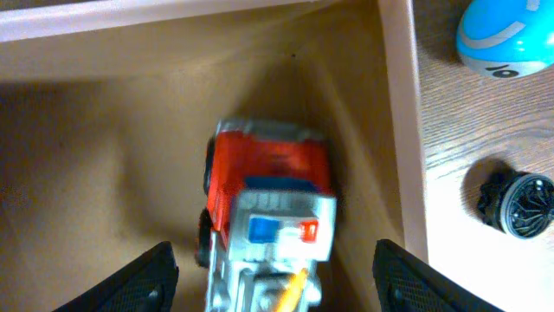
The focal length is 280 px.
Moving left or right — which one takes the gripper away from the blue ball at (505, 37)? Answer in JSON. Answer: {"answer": "left"}
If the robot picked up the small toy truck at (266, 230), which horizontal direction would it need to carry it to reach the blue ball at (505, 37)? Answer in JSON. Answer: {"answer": "right"}
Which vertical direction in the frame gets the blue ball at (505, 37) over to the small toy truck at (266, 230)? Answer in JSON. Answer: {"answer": "down"}
